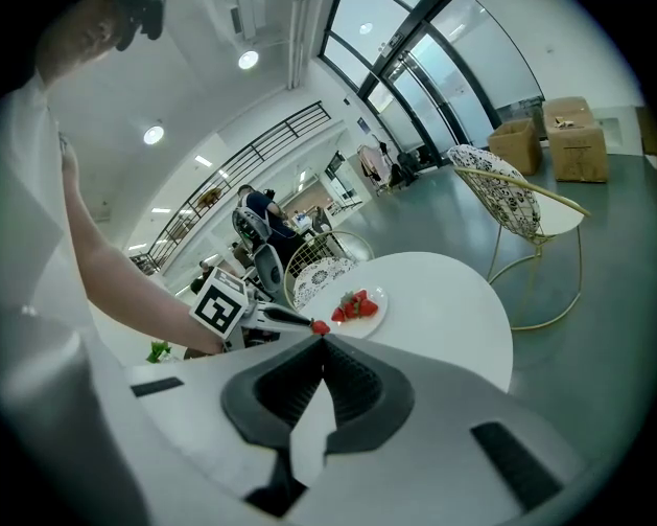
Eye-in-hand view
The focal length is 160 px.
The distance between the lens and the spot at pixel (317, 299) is 0.49 metres.
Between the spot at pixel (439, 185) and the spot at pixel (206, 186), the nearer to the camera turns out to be the spot at pixel (439, 185).
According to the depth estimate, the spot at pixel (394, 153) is 3.38 metres from the camera.
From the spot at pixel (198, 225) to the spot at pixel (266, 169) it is 2.56 metres.
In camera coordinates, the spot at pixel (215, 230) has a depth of 4.02 metres.
